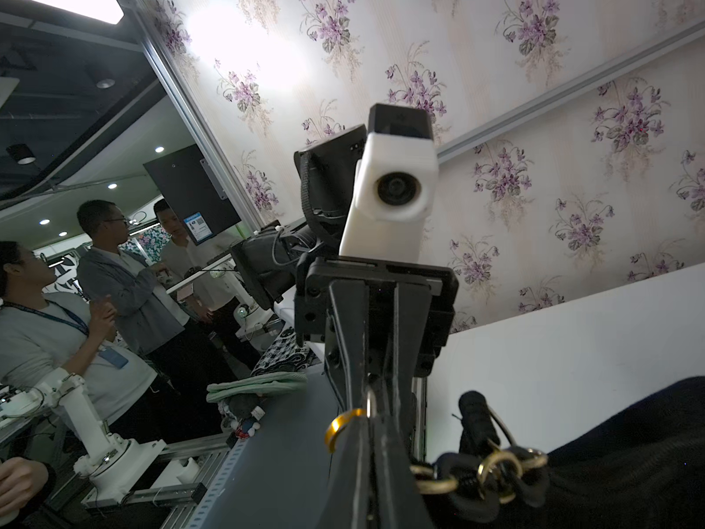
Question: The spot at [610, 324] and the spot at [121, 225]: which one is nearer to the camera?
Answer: the spot at [610, 324]

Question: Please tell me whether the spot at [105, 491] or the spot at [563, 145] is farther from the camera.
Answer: the spot at [105, 491]

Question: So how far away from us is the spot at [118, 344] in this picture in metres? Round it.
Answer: 1.43 m

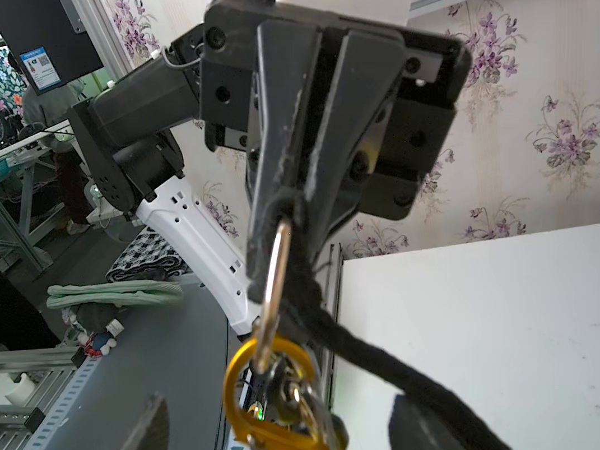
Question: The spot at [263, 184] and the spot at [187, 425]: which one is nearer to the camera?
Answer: the spot at [263, 184]

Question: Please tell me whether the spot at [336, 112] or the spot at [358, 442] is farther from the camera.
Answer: the spot at [358, 442]

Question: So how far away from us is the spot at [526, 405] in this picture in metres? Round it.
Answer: 0.46 m

